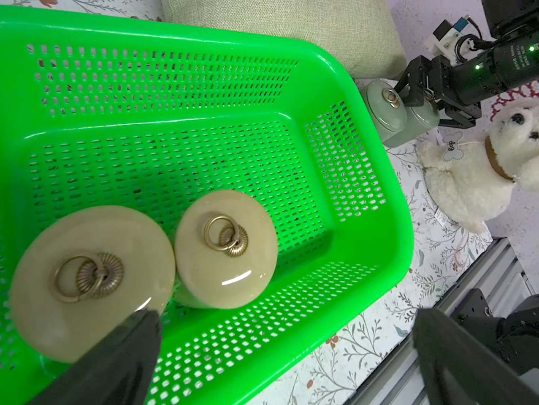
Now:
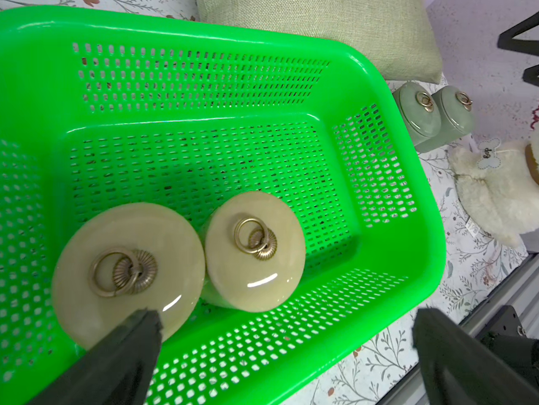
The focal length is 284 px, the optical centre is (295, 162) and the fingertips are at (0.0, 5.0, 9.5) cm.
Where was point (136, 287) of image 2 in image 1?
[102, 291]
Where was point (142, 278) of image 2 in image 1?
[108, 281]
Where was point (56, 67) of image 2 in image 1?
[10, 70]
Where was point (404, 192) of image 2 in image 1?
[374, 185]
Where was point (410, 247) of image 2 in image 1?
[380, 237]
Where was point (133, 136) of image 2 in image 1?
[98, 140]
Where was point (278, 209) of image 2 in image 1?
[249, 206]
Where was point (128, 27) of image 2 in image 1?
[87, 28]
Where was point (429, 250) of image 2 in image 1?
[398, 238]
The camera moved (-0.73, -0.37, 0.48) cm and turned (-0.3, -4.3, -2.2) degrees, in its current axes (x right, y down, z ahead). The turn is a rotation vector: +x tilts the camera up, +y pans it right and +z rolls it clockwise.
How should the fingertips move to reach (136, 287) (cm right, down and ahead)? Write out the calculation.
Same point in image 1: (102, 291)
Lens distortion: small
With the camera's turn undone = (102, 291) rotated by (0.3, 4.3, 2.2) degrees = (128, 277)
Shift in y = 277 - 287 = -10 px
Pixels from centre = 277 - 162 = 115 px
Depth = (focal length × move down - pixels from centre × move ahead) / shift = (284 × (-0.37) - 115 × 0.48) / (-10) = (-105.08 - 55.2) / (-10) = -160.28 / (-10) = 16.0 cm
Right of the camera ≈ -8.9 cm
Down from the camera ≈ 6.6 cm
Offset = (right, down, depth) - fingertips = (-8.9, 6.6, 16.0) - (0.0, 5.0, 9.5) = (-8.9, 1.6, 6.5) cm
Between the fingers? no
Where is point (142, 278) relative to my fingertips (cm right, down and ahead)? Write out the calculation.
Same point in image 1: (108, 281)
Lens distortion: small, but non-square pixels can throw off triangulation
Depth by eye ≈ 15.5 cm
Right of the camera ≈ -8.3 cm
Down from the camera ≈ 5.9 cm
Offset = (right, down, depth) - fingertips = (-8.3, 5.9, 15.5) - (0.0, 5.0, 9.5) = (-8.3, 0.9, 6.0) cm
Between the fingers? no
